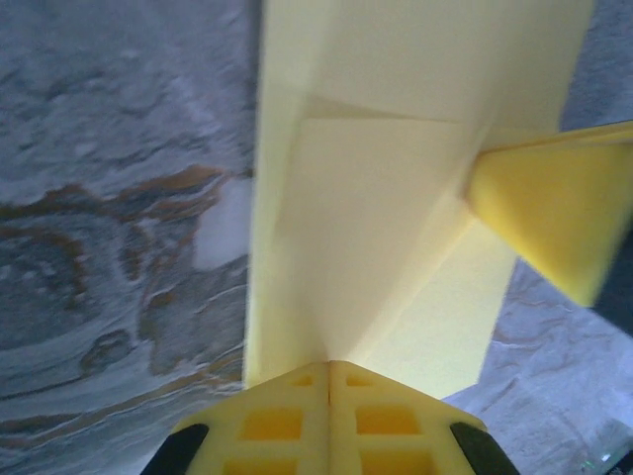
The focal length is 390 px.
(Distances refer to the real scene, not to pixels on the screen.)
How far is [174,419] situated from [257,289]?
0.111ft

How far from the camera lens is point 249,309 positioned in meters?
0.084

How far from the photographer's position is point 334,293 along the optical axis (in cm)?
9.2

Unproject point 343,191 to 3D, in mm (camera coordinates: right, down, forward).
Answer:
(5, -10, 83)

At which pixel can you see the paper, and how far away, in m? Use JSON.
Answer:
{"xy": [376, 237], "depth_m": 0.093}

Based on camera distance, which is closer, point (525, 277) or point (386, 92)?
point (386, 92)

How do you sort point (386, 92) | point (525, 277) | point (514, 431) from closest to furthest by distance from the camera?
point (386, 92)
point (525, 277)
point (514, 431)

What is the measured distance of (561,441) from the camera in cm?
24.5

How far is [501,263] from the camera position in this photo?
0.129m

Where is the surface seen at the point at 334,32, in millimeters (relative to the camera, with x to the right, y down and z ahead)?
(2, -38, 71)

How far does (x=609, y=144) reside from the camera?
0.072 metres

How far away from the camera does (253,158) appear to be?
7.2 cm

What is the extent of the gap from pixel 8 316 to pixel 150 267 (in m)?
0.022

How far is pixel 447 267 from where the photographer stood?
113 mm

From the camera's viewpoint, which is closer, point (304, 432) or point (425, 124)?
point (304, 432)

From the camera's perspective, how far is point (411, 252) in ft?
0.333

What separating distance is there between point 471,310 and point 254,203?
8.9 centimetres
